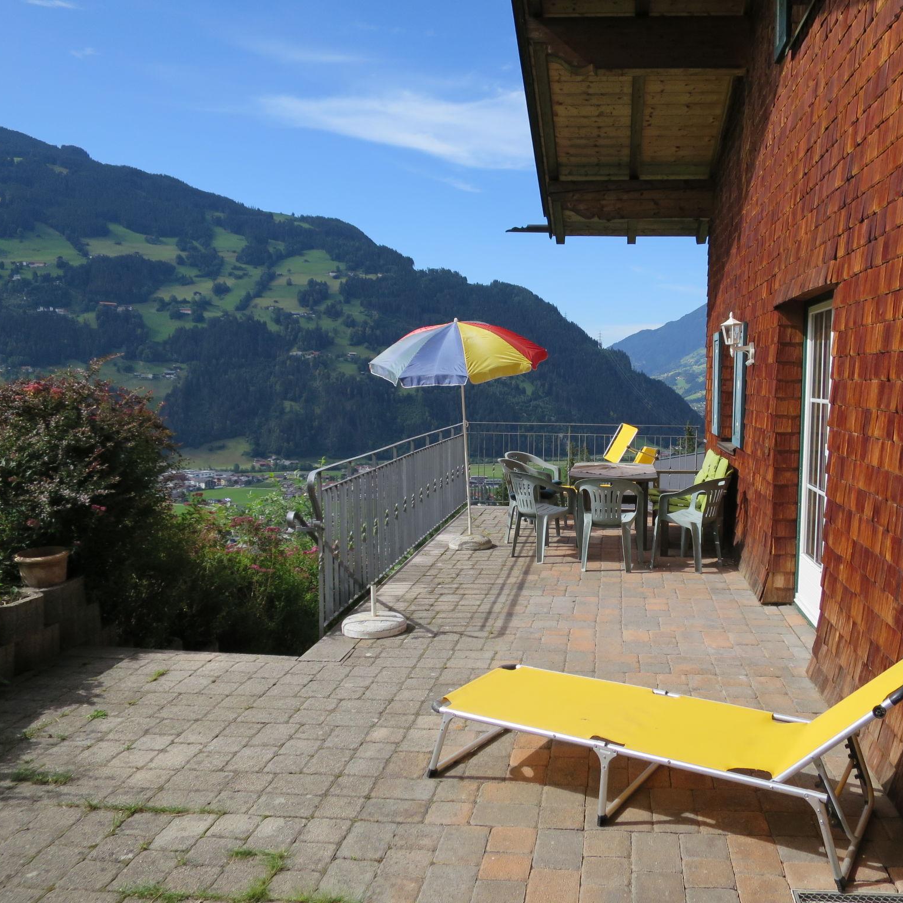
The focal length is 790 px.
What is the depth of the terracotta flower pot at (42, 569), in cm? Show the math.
Endpoints: (13, 559), (68, 559)
True span ~ 30.2 cm
Span in pixels = 68 - 13 = 55 px
Distance = focal length * true span / span in pixels = 790 * 30.2 / 55 = 433.8 cm
